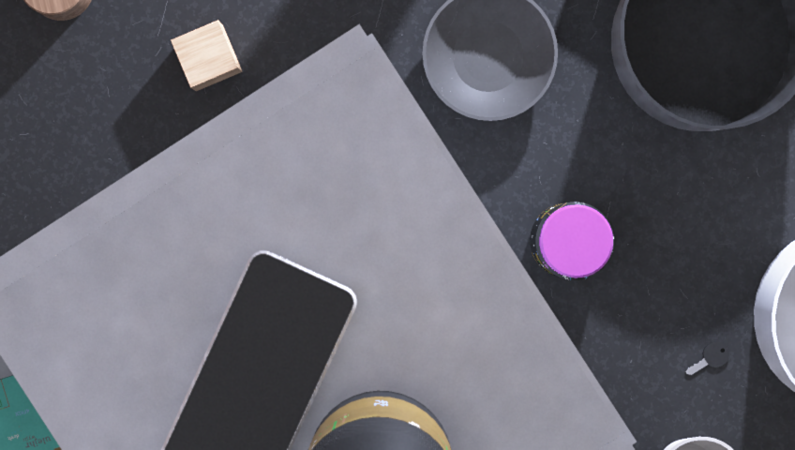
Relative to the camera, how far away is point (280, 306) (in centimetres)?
113.7

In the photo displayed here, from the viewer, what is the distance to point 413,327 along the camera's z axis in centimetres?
114.5

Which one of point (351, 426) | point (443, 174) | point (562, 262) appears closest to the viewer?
point (351, 426)

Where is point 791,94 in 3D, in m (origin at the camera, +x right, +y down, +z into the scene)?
(0.338, -0.112, 1.610)

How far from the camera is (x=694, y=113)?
1.701 meters

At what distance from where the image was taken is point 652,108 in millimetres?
1645

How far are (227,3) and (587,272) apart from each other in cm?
41.1

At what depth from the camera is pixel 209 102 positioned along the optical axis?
1705 millimetres

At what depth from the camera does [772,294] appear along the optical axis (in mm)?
1622

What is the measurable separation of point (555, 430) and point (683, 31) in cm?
65.2

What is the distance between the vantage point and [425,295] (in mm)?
1145

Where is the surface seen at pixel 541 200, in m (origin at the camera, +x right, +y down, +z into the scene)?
(0.131, -0.023, 1.705)

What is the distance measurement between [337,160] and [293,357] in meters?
0.123

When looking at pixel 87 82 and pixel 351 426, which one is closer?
pixel 351 426

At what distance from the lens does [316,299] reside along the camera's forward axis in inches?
44.75

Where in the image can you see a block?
(206, 55)

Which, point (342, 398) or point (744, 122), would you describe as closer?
point (342, 398)

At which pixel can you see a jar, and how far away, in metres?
(572,241), 1.607 metres

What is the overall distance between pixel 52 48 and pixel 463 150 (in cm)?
38.5
